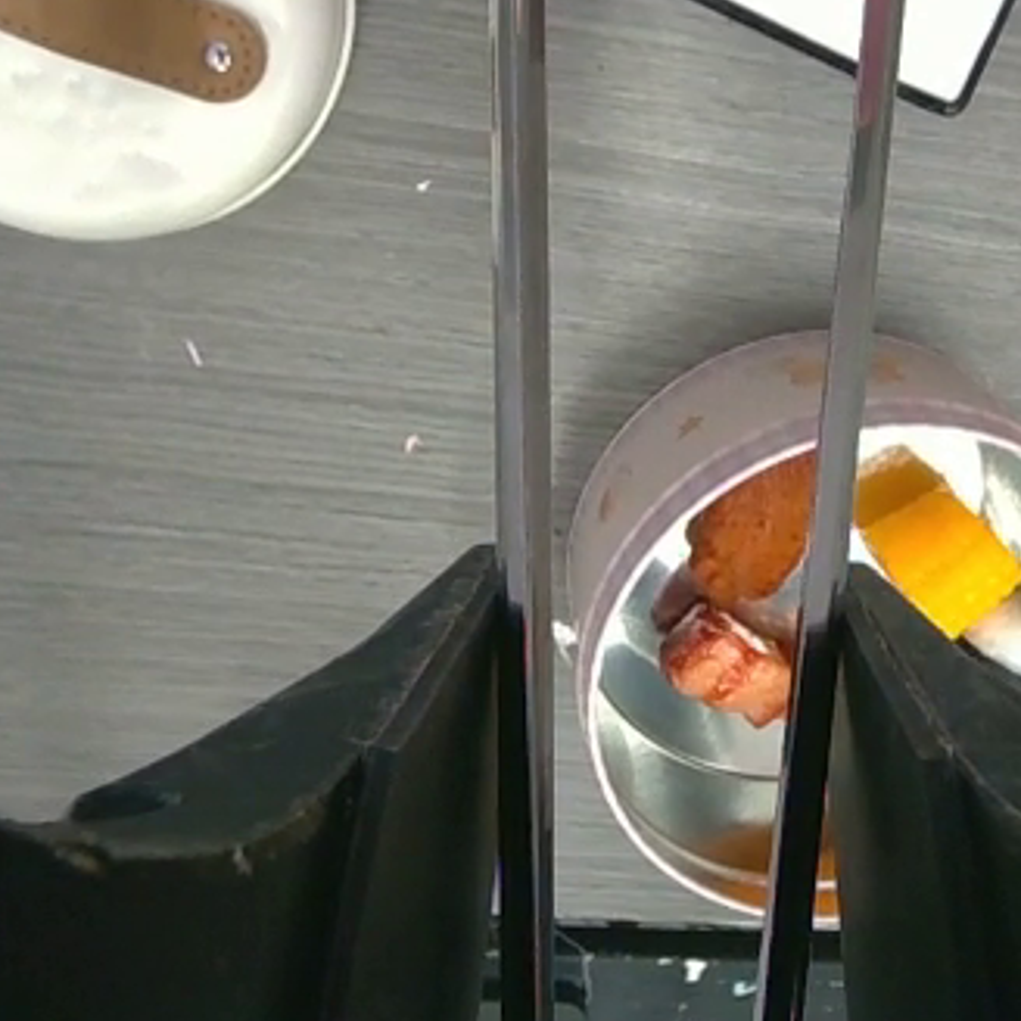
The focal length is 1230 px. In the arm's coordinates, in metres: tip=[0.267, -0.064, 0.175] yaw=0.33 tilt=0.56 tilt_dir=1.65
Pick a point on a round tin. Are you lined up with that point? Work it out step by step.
Round tin: pixel (683, 767)
Spot straight below the gripper: (566, 288)
Error right in the picture ≈ 0.030 m
Error up in the picture ≈ -0.136 m
Picture right, in the arm's axes = (cos(yaw), sin(yaw)) = (cos(0.33), sin(0.33)) = (0.946, 0.324)
Picture up, in the arm's axes = (-sin(yaw), cos(yaw)) = (-0.324, 0.946)
Move = error right * picture right + error up * picture up = 0.030 * (0.946, 0.324) + (-0.136) * (-0.324, 0.946) = (0.072, -0.119) m
New position = tip + move = (0.267, -0.064) + (0.072, -0.119) = (0.339, -0.183) m
Distance to move = sqrt(0.072^2 + (-0.119)^2) = 0.139 m
Lined up (within 0.02 m)? 0.139 >= 0.02, so no
